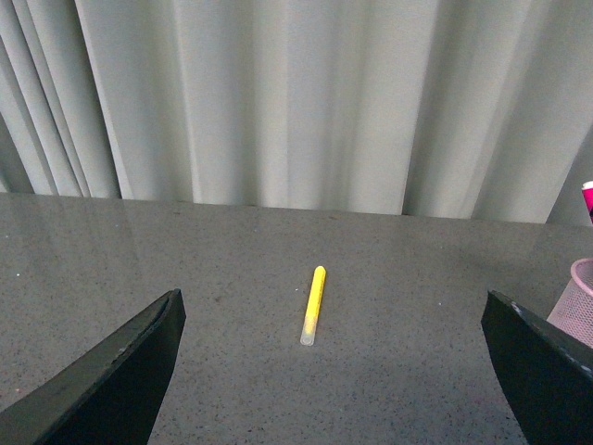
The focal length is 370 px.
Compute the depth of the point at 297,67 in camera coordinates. The point at 297,67 sits about 55.1 cm away.
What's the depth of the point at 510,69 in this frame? Roughly 53.7 cm from the viewpoint.
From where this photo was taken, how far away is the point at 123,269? Maybe 52.6 cm.
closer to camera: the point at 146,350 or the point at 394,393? I'd say the point at 146,350.
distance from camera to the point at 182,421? 33.8 cm or so.
